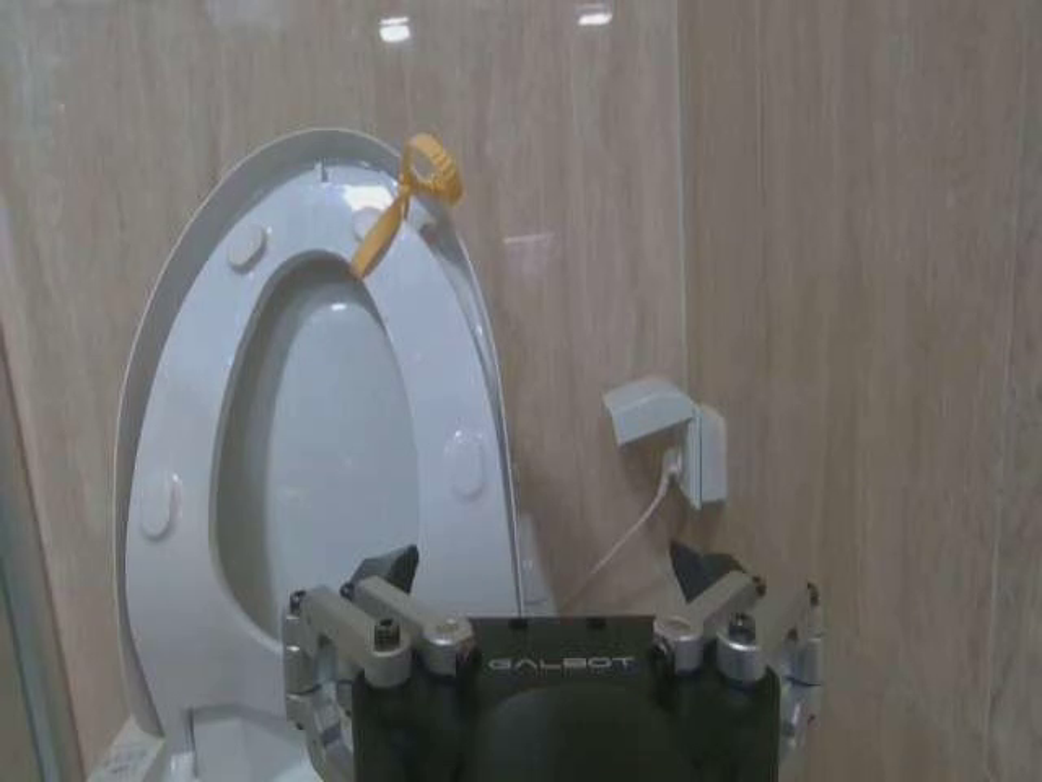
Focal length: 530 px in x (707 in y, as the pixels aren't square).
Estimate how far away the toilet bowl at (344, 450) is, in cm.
50.4
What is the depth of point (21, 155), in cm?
78.4
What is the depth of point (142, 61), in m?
0.771
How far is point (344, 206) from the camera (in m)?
0.529
